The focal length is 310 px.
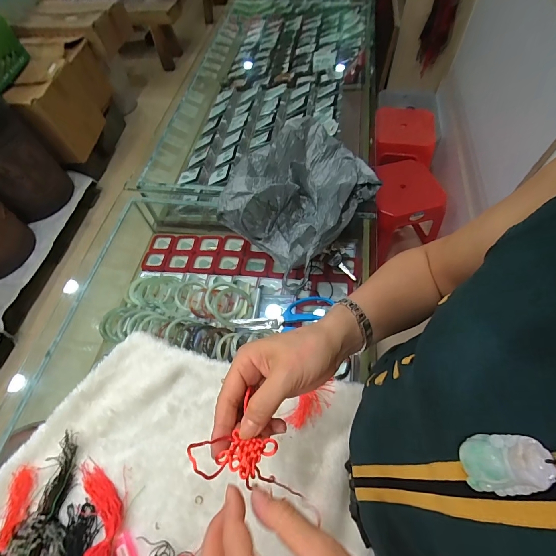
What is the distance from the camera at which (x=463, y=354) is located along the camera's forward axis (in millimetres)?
211

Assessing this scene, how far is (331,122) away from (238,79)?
17.42 inches

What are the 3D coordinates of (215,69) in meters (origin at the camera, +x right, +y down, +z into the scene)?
(-0.240, -0.798, 1.196)

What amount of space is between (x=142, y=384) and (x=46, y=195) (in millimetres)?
1579

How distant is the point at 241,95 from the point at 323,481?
110.2 centimetres

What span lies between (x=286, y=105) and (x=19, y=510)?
44.60 inches

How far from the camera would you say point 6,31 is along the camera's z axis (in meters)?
1.366

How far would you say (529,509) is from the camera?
0.542 feet

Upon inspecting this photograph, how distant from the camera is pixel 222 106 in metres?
1.044

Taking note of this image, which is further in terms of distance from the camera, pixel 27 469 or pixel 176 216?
pixel 176 216

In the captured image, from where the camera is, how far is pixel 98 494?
42.6 centimetres

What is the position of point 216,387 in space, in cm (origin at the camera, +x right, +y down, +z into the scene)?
(-9.7, 17.3, 49.3)

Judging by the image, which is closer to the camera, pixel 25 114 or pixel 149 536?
pixel 149 536

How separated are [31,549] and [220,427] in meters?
0.366

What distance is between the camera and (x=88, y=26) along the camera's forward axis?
1.667 m

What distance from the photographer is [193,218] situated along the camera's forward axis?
83.5 centimetres

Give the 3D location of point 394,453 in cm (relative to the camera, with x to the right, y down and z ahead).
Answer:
(10.8, 16.4, 29.2)

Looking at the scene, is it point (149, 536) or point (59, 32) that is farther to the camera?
point (59, 32)

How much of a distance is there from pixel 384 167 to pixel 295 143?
803mm

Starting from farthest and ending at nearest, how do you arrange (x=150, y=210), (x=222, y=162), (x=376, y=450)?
(x=222, y=162) → (x=150, y=210) → (x=376, y=450)

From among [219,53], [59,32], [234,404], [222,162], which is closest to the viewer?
[234,404]

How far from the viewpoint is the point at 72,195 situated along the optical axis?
5.793 feet

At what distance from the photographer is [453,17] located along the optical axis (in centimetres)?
202.3
